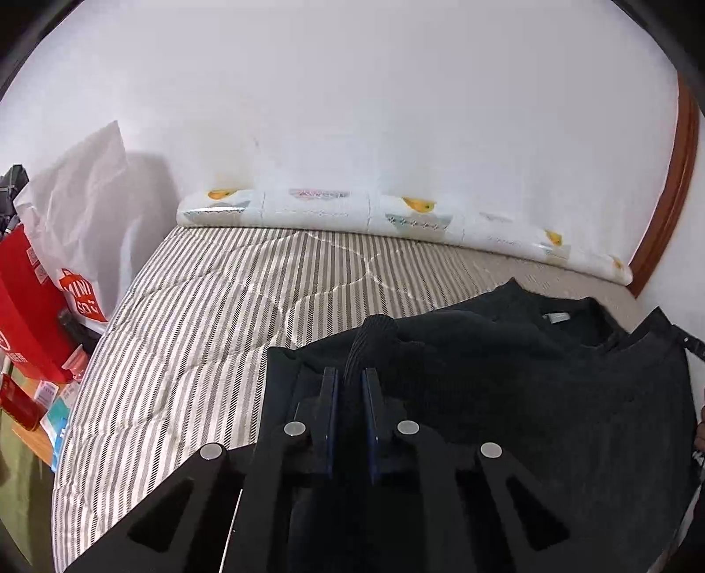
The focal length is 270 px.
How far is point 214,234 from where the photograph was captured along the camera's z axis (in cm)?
29.1

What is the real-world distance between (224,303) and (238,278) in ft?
0.12

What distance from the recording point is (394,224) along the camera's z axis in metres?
0.31

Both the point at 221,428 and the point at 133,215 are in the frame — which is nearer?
the point at 221,428

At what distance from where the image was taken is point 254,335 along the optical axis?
7.88 inches

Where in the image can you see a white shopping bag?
[84,221]

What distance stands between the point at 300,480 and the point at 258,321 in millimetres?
164

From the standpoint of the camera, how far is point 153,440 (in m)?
0.13

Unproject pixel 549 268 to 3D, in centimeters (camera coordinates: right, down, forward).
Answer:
(31.4, -5.6, 33.7)

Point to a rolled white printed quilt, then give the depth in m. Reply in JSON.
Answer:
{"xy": [397, 216], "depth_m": 0.304}

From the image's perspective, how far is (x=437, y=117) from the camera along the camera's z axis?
262mm

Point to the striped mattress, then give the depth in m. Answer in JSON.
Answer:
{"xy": [212, 318], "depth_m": 0.206}

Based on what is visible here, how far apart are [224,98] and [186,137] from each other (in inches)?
2.88

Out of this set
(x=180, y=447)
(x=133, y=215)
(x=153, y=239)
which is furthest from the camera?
(x=153, y=239)

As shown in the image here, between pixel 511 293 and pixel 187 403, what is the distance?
286 mm

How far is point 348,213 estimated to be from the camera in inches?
11.86

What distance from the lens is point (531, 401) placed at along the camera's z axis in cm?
16.0

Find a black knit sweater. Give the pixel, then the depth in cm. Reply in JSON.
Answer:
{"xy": [520, 397], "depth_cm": 16.2}

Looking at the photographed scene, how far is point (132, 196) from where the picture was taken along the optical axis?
250 millimetres

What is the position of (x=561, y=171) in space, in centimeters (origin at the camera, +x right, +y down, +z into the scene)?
(34.2, -21.4, 29.4)

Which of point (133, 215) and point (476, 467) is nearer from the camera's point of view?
point (476, 467)
